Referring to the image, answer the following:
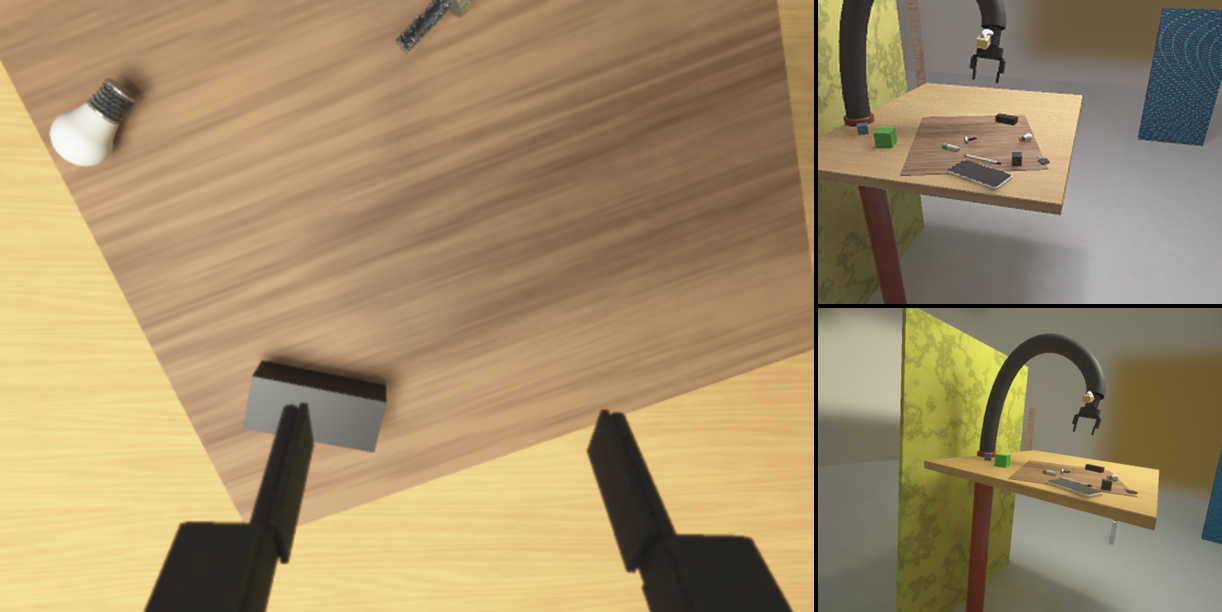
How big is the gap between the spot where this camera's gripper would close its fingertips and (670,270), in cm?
20.1

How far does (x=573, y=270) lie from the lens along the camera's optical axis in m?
0.262

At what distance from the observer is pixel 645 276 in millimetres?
265

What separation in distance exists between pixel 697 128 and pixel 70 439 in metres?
0.368

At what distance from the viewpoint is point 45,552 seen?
0.289m

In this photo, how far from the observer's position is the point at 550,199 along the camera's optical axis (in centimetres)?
25.2

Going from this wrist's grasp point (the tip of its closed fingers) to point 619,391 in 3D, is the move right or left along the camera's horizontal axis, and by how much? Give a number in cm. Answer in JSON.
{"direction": "right", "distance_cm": 11.0}

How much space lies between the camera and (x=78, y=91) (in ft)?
0.745

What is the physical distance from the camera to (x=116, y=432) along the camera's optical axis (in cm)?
27.3

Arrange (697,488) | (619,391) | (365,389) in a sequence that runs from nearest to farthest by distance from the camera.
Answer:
(365,389) → (619,391) → (697,488)

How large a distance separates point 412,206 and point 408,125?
0.038 meters

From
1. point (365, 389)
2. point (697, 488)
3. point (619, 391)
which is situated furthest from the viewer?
point (697, 488)

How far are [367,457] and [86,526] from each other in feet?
0.551

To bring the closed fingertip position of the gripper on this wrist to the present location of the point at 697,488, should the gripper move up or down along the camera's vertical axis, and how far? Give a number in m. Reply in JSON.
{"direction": "down", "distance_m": 0.083}

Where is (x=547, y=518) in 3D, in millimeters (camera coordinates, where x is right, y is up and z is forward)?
(86, -130, 303)

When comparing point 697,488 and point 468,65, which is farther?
point 697,488

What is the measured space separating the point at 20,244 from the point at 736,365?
1.266 feet

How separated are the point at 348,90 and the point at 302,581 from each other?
28.2cm

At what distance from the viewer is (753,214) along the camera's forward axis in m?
0.259

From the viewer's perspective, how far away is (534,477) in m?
0.295

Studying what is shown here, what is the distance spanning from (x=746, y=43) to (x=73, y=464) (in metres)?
0.411

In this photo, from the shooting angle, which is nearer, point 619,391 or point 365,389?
point 365,389

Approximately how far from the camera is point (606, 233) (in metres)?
0.258

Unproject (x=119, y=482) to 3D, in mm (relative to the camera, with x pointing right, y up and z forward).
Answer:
(-163, -99, 280)

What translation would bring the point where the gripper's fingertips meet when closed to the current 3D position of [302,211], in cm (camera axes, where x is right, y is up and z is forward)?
(-6.2, 7.6, 12.8)

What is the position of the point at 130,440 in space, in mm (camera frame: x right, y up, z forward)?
(-153, -74, 274)

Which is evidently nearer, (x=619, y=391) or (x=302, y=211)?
(x=302, y=211)
